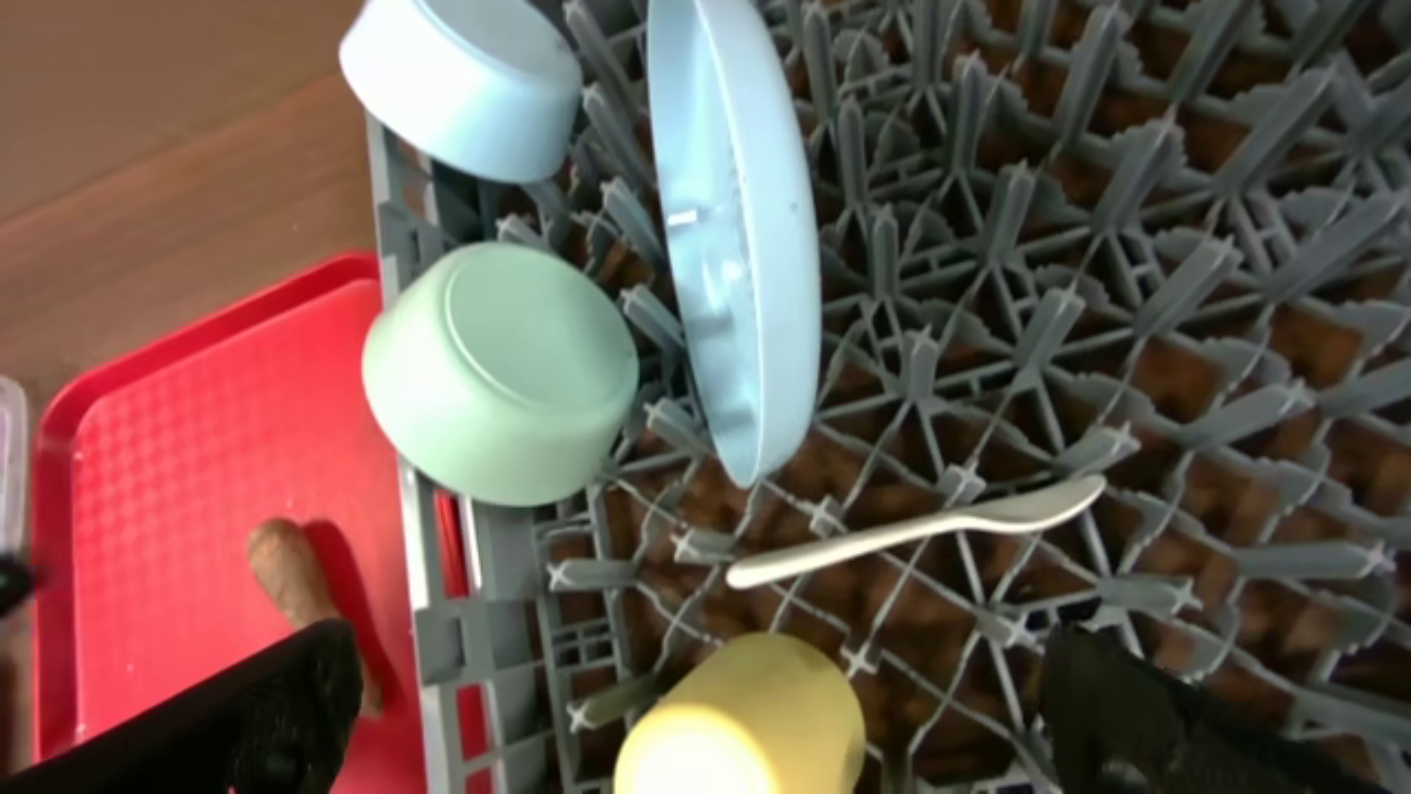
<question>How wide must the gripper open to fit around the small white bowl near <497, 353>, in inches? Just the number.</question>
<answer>4.1</answer>
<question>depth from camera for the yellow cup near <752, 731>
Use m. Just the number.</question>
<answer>0.220</answer>
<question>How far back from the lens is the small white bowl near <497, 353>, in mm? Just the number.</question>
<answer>276</answer>
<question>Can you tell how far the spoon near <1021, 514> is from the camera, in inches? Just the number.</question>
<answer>11.2</answer>
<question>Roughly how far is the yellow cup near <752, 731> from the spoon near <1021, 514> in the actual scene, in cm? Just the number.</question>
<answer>14.1</answer>
